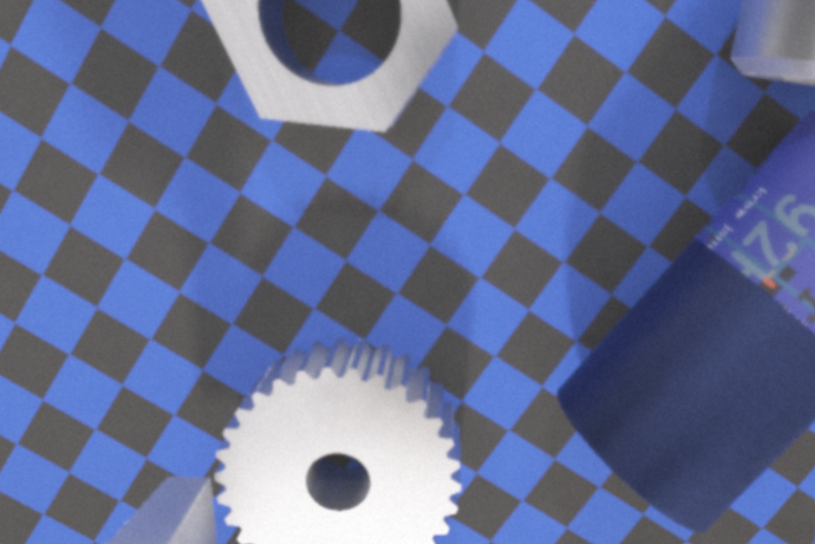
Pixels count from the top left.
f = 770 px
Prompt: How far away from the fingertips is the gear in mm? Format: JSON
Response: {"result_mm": 34}

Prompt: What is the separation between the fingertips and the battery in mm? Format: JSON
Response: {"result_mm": 57}

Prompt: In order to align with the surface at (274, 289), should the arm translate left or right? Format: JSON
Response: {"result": "left"}

